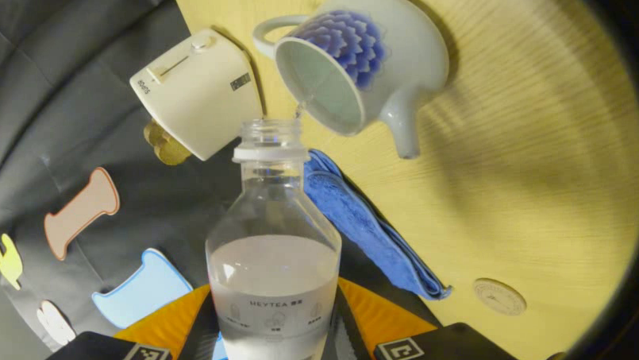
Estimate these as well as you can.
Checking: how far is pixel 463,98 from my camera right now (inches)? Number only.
5.4

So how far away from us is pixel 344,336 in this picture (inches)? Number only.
3.6

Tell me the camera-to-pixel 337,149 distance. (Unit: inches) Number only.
14.1

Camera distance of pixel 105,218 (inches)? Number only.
17.3

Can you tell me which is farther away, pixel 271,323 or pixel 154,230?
pixel 154,230

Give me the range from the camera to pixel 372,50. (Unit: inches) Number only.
3.8

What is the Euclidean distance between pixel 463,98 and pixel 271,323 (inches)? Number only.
7.0

